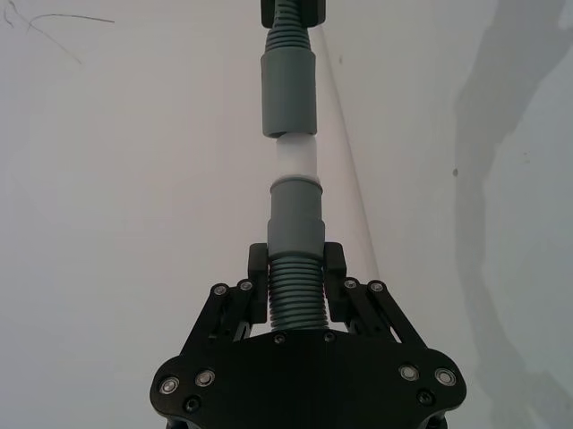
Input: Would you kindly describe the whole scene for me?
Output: A black mechanism with bolted arms is at the bottom, with a ribbed grey-green part rising from its middle. A similar ribbed part comes down from the top, and a small white piece sits between their smooth ends. The background is a pale surface with a few dark scratches and a greyish streak on the right.
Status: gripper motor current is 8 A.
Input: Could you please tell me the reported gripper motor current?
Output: The gripper motor current is 8 A.
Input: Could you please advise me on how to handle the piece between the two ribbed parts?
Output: Grip it gently by its sides.
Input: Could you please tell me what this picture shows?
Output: It shows a small white piece between the smooth ends of two ribbed grey-green parts, with a black mechanism below and a pale surface behind.
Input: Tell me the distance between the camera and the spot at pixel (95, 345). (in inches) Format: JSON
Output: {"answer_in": 16.2}
